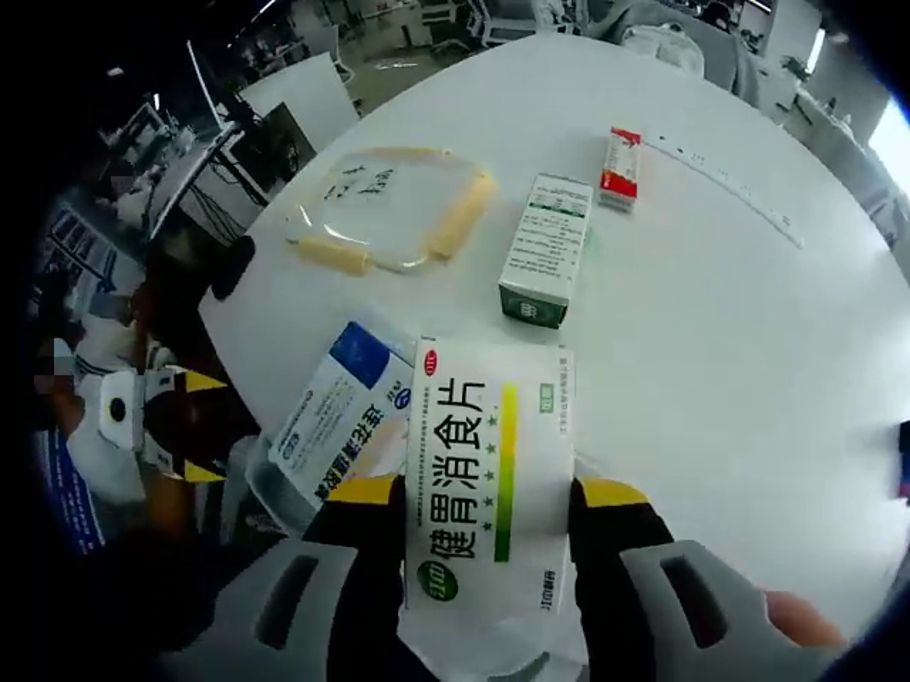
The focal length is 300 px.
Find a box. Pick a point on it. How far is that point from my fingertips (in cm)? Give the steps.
Where the fingertips would meet: pixel (512, 469), depth ≈ 12.8 cm
Box: pixel (538, 276), depth ≈ 19.7 cm
Ahead = object depth - fingertip depth = 19.7 - 12.8 = 6.9 cm
Right of the fingertips ≈ 2.3 cm
Down from the fingertips ≈ -10.2 cm
Total distance = √(ahead² + right² + down²) = √(6.9² + 2.3² + (-10.2)²) = 12.5 cm
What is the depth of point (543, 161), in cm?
30.1
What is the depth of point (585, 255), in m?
0.256
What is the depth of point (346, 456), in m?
0.165
